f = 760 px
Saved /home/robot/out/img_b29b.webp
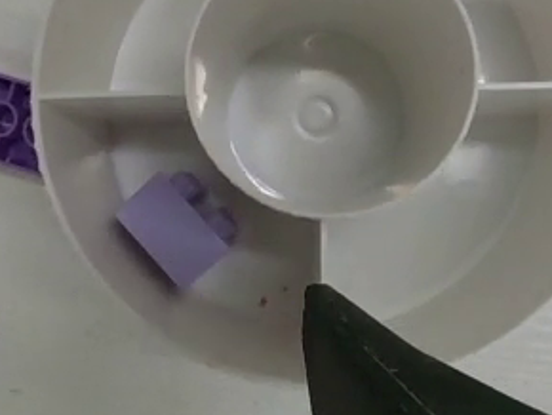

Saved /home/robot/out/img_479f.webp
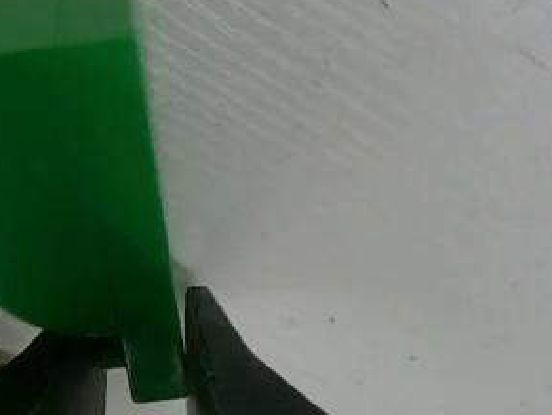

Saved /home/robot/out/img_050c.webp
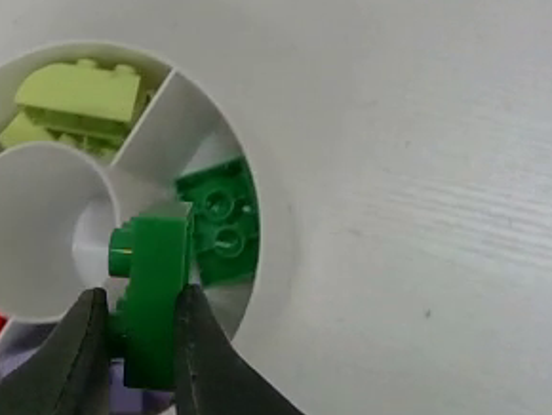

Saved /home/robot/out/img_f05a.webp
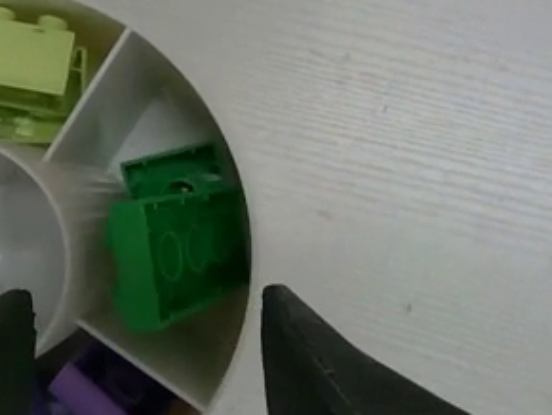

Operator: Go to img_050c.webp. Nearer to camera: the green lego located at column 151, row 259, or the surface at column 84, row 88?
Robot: The green lego located at column 151, row 259
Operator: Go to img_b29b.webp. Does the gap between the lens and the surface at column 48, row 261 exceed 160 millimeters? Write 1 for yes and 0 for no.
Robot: 1
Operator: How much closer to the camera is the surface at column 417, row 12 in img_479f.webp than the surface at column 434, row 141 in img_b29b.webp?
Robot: 43 millimeters
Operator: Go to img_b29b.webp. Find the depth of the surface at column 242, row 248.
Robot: ~282 millimeters
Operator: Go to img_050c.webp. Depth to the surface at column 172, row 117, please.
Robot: ~279 millimeters
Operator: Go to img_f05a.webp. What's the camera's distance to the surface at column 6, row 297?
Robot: ~132 millimeters
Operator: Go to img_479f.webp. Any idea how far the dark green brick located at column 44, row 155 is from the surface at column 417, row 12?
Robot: ~71 millimeters
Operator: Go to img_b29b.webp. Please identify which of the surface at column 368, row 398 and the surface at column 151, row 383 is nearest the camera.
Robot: The surface at column 368, row 398
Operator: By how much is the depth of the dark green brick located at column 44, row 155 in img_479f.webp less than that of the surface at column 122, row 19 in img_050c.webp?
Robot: 285 millimeters
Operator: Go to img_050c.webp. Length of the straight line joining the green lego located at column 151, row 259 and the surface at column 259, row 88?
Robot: ~226 millimeters
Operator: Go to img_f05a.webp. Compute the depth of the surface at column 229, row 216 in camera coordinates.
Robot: ~211 millimeters
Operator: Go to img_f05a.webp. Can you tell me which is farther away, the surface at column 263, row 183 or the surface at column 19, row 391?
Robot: The surface at column 263, row 183
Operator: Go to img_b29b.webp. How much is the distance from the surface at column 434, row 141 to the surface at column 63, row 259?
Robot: ~164 millimeters
